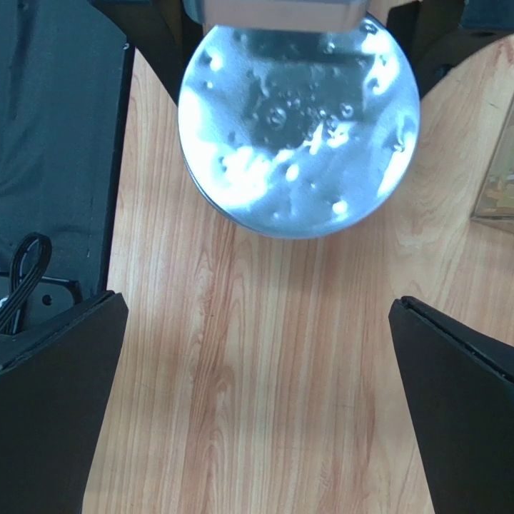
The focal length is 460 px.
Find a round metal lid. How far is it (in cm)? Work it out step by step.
Location: (300, 98)
Opposite edges: (180, 137), (418, 122)
Span in pixels = √((418 − 180)² + (137 − 122)²) = 238 px
Real span ≈ 8.3 cm
Distance from the camera = focal length × real span ÷ span in pixels = 460 × 8.3 ÷ 238 = 16.0 cm
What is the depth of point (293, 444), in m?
0.276
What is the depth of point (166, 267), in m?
0.266
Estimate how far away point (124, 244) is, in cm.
26.5
